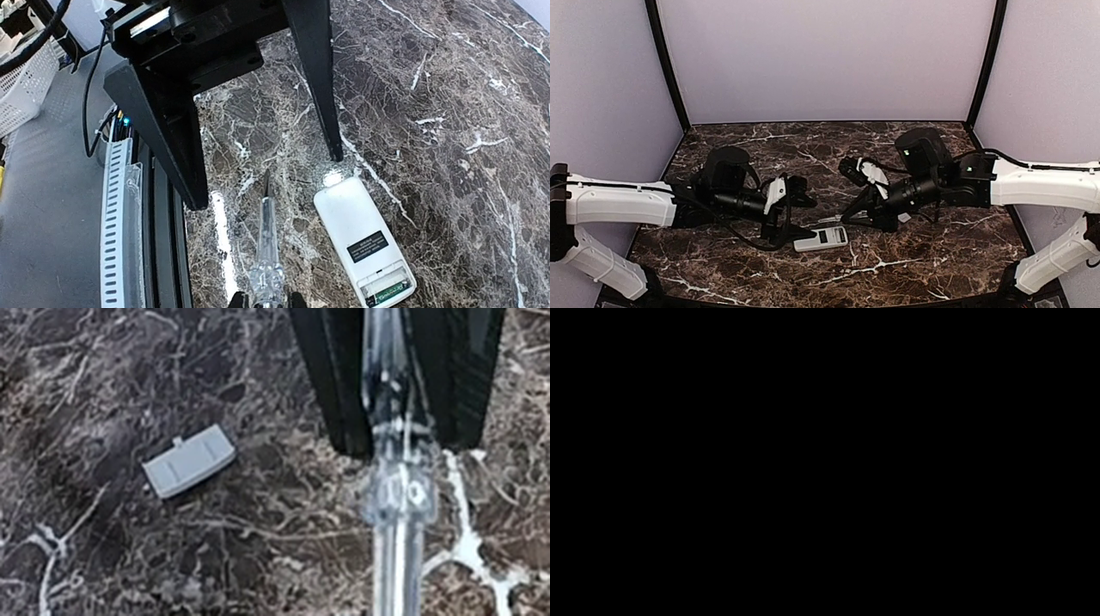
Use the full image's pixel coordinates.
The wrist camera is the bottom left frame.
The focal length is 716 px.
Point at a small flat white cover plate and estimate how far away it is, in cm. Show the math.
Position in the image: (190, 460)
Opposite edges: (151, 483), (228, 438)
Size in pixels = √((228 - 151)² + (483 - 438)²) = 89 px
Physical size ≈ 5.0 cm
Distance from the camera = focal length × physical size / size in pixels = 716 × 5.0 / 89 = 40.2 cm
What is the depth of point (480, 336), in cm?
12.1
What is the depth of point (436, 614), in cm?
30.2
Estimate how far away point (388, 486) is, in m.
0.111
